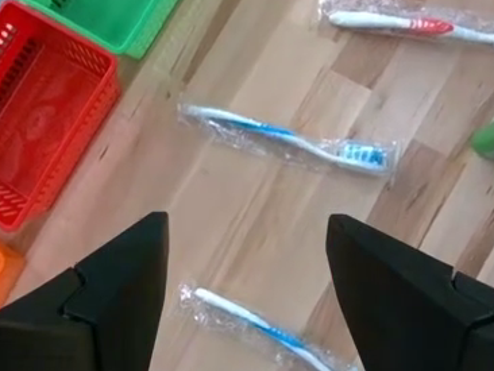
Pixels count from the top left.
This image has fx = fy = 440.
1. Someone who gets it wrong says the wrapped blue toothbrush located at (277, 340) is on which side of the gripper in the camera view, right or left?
Left.
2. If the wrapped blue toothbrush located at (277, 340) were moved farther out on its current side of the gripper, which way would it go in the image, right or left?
Right.
